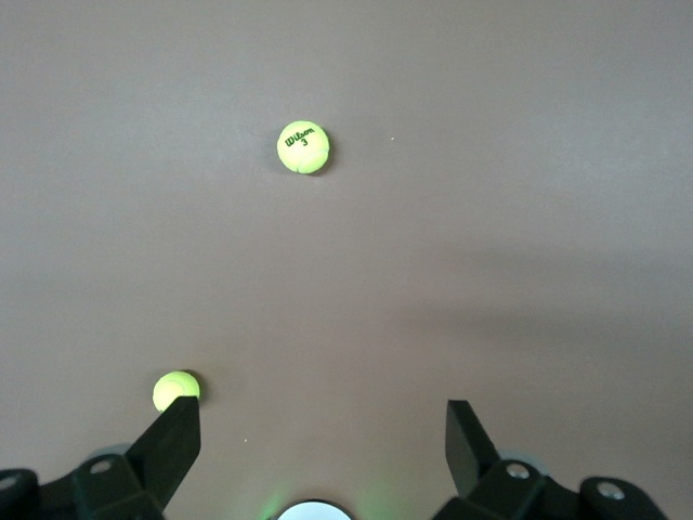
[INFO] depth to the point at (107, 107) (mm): 606
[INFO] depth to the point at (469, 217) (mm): 607
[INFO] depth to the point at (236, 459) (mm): 701
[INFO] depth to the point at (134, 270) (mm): 650
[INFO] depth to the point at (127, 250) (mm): 644
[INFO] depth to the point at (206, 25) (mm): 578
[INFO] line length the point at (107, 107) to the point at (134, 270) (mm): 242
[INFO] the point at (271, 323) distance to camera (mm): 653
